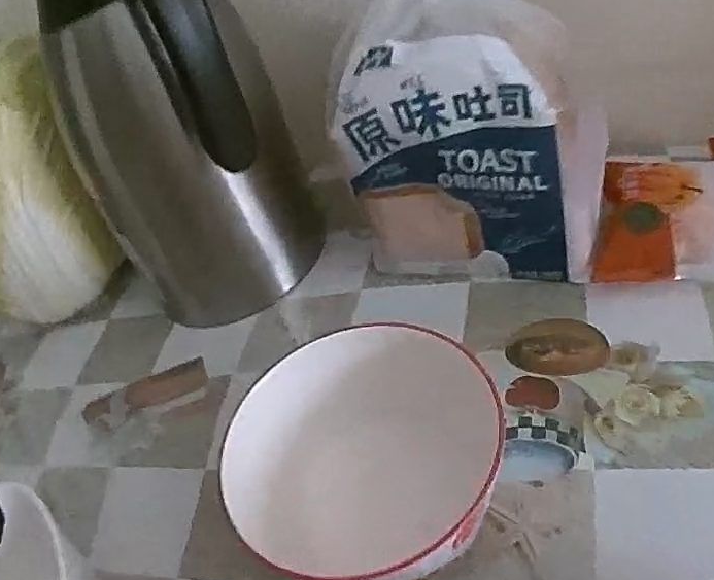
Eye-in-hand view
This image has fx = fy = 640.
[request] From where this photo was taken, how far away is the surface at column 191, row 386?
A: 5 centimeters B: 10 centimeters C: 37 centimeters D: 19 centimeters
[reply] C
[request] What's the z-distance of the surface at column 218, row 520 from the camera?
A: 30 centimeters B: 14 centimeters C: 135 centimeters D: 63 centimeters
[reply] A
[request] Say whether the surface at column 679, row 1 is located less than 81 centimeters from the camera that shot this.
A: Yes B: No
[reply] A
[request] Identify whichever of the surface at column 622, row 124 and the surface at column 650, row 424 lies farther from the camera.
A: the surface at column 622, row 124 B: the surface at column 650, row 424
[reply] A
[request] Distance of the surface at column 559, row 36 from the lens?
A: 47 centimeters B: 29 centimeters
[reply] B
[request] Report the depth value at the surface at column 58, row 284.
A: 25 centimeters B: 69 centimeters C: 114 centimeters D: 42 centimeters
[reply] D
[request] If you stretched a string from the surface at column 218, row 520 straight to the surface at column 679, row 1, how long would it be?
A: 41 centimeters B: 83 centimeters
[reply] A
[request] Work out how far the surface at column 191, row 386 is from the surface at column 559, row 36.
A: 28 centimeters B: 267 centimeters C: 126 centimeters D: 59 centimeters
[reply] A
